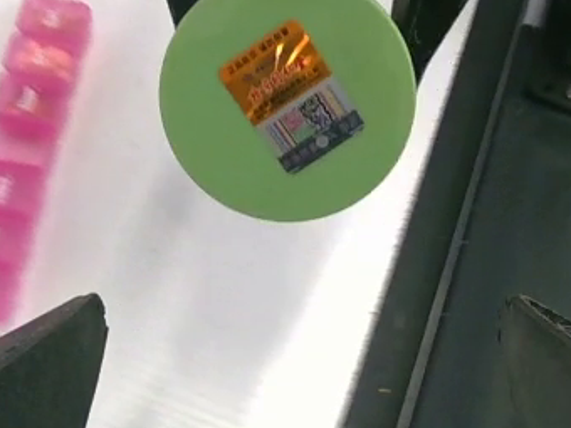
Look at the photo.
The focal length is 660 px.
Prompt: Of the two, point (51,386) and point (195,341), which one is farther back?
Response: point (195,341)

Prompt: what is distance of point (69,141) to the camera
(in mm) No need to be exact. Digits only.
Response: 395

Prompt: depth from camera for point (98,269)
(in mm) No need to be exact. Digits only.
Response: 369

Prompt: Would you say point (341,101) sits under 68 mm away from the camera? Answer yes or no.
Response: no

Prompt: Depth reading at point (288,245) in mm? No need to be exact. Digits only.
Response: 389

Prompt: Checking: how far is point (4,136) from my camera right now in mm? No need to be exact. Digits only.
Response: 372

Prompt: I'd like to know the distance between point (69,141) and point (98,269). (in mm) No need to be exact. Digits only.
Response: 81

